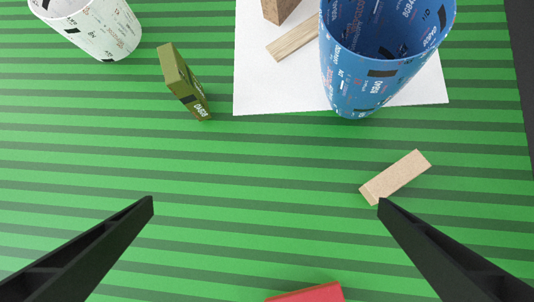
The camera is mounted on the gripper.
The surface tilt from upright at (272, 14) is 0°.
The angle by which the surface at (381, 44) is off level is 82°.
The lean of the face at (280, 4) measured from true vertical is 0°.
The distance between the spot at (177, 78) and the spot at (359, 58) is 14.3 cm.
